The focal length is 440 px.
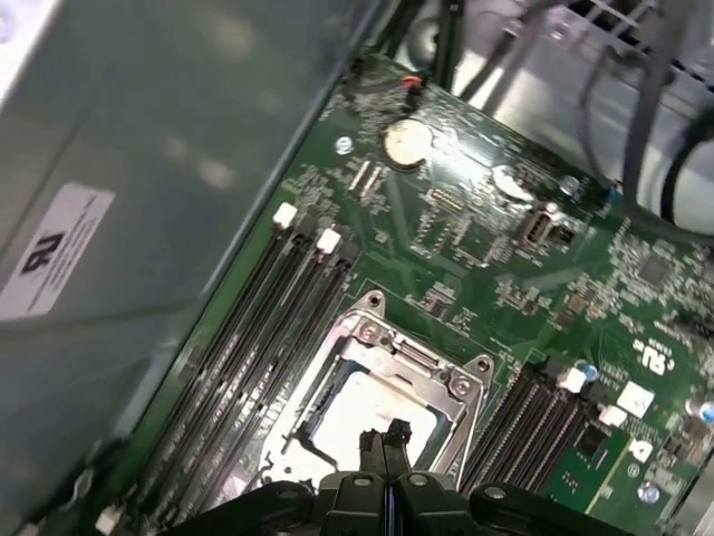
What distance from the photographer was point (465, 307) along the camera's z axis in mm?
197

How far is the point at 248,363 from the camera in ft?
0.647

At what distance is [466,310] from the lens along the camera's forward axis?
197 mm

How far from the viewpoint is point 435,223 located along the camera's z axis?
19.7 centimetres

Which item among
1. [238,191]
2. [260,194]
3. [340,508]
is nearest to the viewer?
[340,508]

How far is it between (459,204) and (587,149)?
71 mm

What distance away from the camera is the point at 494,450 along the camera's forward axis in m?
0.195

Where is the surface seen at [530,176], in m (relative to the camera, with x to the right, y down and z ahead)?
(0.078, -0.043, 0.197)

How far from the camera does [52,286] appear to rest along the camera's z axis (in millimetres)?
92

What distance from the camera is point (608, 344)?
197 mm

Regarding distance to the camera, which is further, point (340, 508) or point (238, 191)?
point (238, 191)

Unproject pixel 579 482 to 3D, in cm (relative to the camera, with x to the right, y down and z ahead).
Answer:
(8.9, 8.3, 17.4)

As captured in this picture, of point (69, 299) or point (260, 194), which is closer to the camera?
point (69, 299)

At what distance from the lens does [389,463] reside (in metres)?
0.125

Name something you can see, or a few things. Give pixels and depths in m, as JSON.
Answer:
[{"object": "case wall", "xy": [169, 112], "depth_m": 0.097}, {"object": "white tag", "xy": [52, 251], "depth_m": 0.086}]

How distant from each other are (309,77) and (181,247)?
80 millimetres

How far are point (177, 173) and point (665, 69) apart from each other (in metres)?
0.143

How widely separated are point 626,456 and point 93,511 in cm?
24.4
